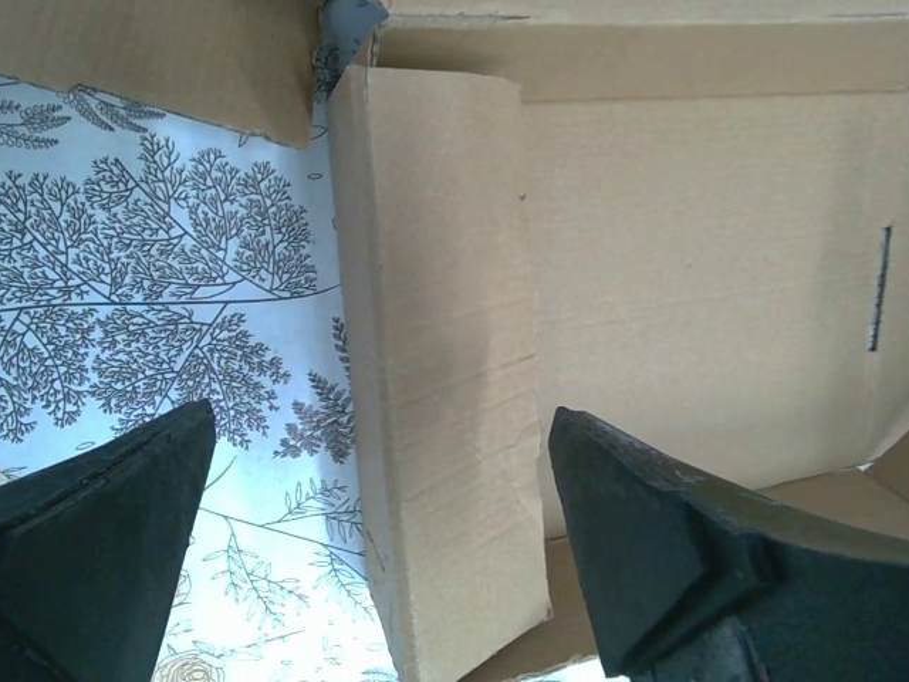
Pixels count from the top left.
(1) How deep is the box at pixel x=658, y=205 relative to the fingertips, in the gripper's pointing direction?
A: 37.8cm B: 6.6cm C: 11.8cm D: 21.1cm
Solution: C
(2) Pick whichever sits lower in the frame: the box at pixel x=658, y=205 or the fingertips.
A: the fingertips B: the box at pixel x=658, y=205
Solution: A
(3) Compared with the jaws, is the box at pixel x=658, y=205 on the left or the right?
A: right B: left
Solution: A
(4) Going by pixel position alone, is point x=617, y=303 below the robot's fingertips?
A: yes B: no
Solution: B
